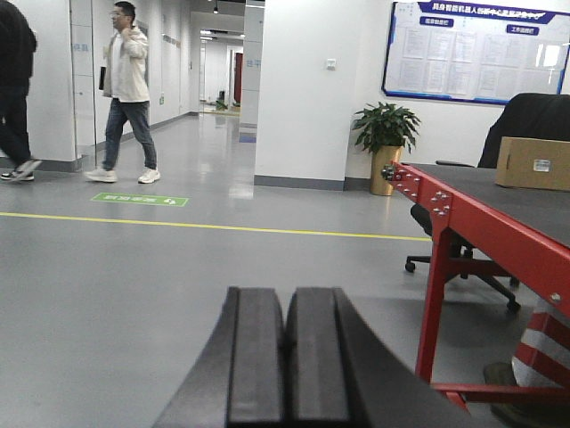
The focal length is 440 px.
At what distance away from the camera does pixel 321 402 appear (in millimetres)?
76

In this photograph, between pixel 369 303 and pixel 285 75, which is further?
pixel 285 75

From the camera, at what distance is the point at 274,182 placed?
14.213ft

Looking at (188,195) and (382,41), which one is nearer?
(188,195)

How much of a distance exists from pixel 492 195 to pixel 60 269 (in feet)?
6.586

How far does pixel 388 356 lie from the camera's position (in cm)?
8.7

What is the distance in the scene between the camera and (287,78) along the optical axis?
13.524ft

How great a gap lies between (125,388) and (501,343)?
1.508 metres

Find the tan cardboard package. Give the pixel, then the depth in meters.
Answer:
(533,164), 1.333 meters

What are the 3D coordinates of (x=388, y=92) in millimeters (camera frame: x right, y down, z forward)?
(1037, -1090, 4412)

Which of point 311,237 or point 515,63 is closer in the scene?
point 311,237

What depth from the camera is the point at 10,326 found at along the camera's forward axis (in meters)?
1.696

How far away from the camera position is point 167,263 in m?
2.384

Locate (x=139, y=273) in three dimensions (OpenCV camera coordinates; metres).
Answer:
(-0.747, 0.372, 2.238)

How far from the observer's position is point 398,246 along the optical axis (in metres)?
2.922

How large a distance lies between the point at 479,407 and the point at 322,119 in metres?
3.128

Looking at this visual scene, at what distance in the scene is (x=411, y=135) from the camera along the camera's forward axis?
4168 millimetres

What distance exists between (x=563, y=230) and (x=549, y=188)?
20.09 inches
